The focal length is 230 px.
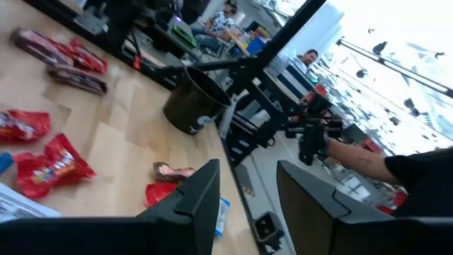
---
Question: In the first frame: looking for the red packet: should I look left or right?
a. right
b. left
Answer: b.

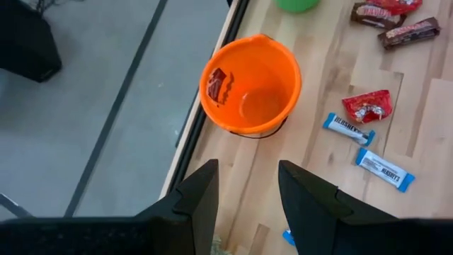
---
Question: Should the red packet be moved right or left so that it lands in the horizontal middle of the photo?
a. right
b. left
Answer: b.

